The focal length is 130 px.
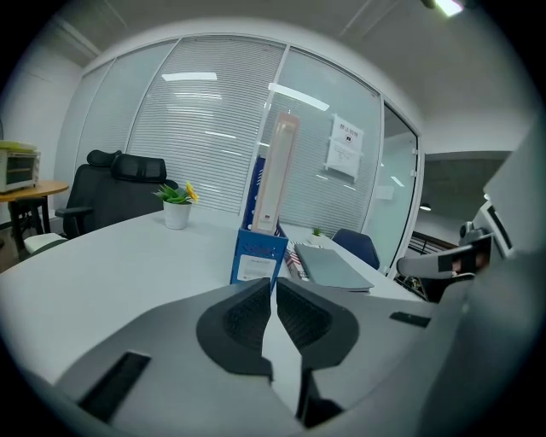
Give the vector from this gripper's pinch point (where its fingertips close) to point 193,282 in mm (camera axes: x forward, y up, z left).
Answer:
(99, -71, 159)

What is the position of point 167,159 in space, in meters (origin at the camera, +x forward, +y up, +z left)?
(0.706, 0.406, 0.728)

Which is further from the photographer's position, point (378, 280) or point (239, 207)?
point (239, 207)

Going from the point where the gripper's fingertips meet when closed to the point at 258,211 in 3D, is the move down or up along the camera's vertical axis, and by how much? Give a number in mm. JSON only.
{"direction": "up", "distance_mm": 63}

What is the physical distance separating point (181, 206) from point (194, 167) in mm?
519

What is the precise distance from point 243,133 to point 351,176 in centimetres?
89.6

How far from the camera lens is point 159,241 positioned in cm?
29.8

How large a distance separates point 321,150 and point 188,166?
3.115ft

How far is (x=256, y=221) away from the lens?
7.79 inches

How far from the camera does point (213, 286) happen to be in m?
0.215

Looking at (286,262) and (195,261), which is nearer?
(195,261)

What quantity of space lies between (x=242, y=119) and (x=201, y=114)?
297mm

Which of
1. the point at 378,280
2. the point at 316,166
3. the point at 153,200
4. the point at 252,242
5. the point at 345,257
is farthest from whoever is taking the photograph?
the point at 316,166

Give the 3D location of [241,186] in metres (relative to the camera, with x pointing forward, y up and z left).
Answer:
(0.825, 0.204, 0.200)

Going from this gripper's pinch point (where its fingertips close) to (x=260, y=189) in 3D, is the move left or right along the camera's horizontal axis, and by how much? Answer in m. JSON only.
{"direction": "left", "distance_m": 0.026}

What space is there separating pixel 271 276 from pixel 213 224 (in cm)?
43.5

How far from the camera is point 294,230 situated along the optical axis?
808mm

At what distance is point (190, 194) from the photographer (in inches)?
15.65

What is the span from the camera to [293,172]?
2.865ft

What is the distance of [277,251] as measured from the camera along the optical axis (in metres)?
0.206

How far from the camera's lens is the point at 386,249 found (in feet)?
4.747

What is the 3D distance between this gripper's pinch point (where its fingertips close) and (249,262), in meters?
0.105

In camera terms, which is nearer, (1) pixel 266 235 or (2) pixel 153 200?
(1) pixel 266 235

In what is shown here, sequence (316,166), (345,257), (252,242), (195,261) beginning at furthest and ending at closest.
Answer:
(316,166) > (345,257) > (195,261) > (252,242)

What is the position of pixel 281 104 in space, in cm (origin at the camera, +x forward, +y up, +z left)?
(75.5, 81.8, -6.5)

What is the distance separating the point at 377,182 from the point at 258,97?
4.065 feet

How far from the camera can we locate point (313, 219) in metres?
0.968
